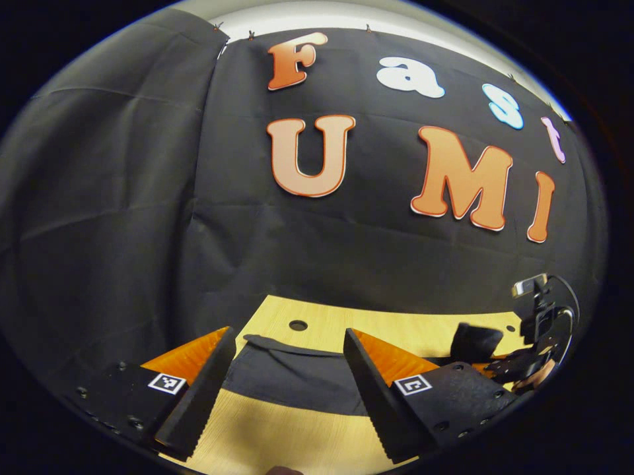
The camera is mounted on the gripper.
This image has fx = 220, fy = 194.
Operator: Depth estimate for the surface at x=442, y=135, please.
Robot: About 19.6 in.
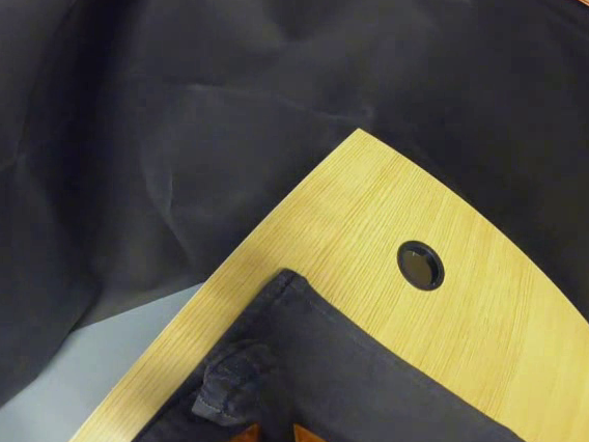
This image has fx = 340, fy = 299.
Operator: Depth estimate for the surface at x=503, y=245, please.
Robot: About 14.2 in.
